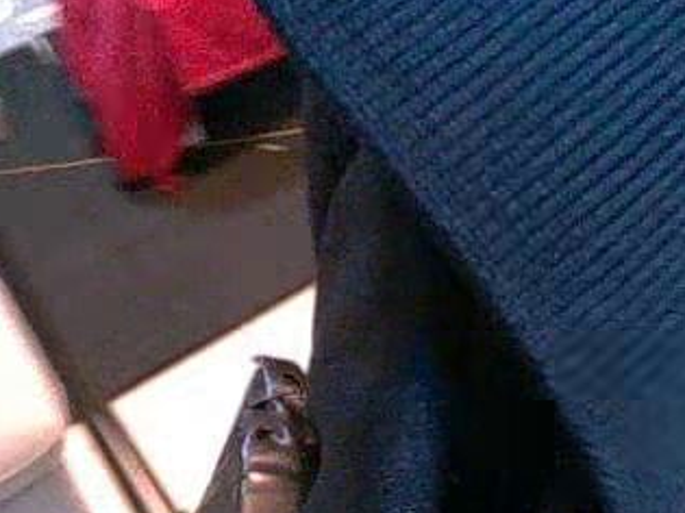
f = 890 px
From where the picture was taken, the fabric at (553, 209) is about 6.1 centimeters away.
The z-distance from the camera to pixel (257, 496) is 6.7 centimeters.
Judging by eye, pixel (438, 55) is 5.9 centimeters from the camera.
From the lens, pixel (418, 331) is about 6.1 centimeters away.
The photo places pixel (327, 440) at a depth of 6.2 centimeters.
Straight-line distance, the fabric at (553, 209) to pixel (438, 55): 1.3 centimeters.
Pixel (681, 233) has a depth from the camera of 6.4 centimeters.
